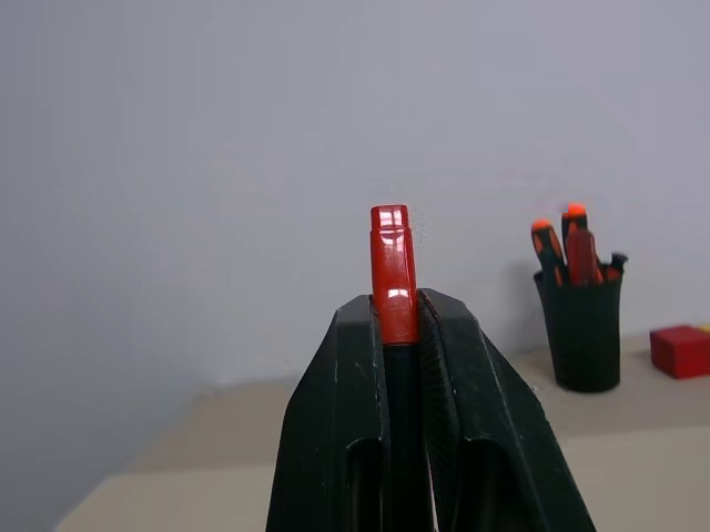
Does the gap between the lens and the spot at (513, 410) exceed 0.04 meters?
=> Yes
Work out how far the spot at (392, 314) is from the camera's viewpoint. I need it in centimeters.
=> Around 9.3 centimeters
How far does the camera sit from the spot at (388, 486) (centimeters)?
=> Around 6.0 centimeters
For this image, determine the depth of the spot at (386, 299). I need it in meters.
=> Around 0.095 meters
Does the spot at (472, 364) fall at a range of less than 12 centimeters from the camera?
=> Yes
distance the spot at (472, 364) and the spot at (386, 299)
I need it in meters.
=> Around 0.030 meters
